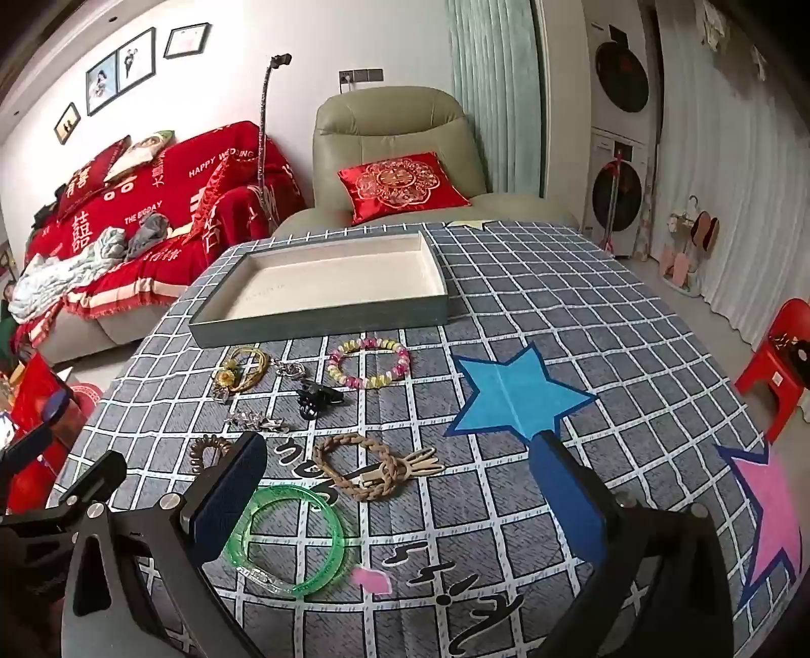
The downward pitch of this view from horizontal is 36°.
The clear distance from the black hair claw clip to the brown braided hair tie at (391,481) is 29 mm.
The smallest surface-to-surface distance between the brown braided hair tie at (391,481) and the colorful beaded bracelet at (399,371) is 46 mm.
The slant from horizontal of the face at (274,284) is 0°.
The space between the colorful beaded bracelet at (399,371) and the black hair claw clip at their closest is 15 mm.
